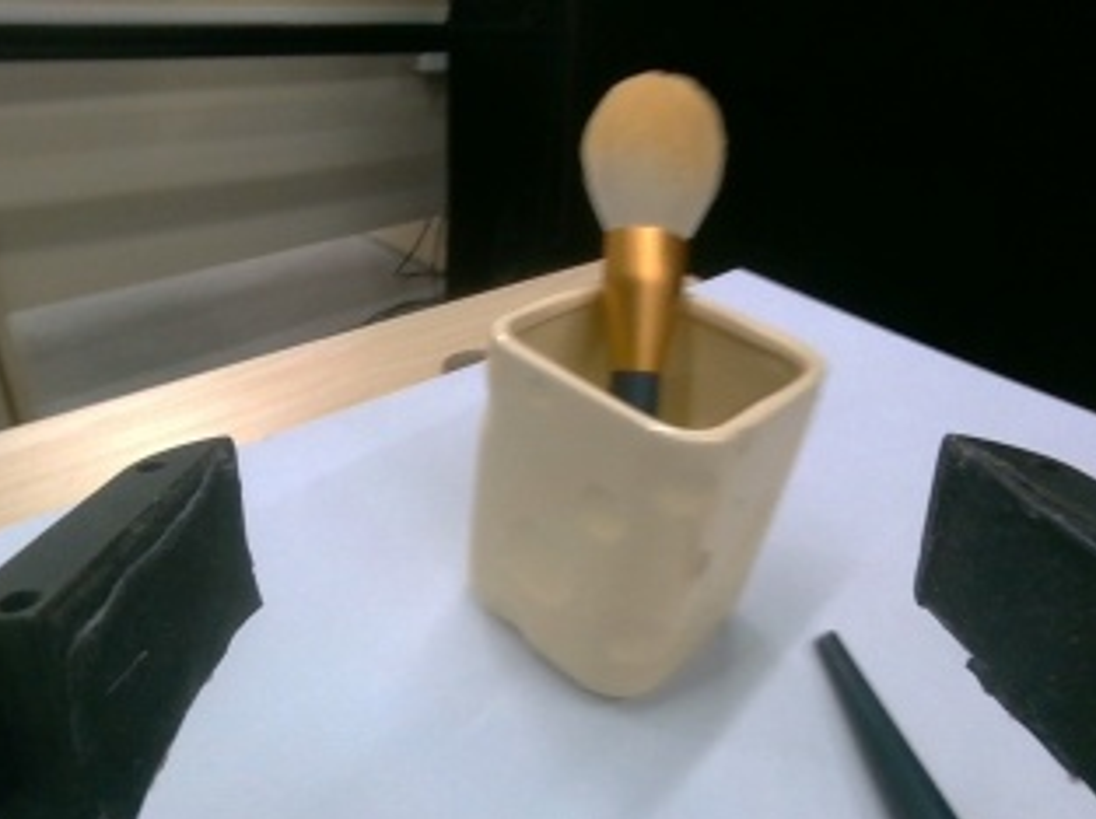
How long is the gold ferrule please? Tell me briefly.
I'd put the gold ferrule at 4.4 cm.
Does a 5.5 cm opening suffice to grasp the gold ferrule across its width? Return a boolean.
True
Could you estimate how far the brush @ 656,134 is from the camera? Tell me briefly.
Estimated at 23.0 cm.
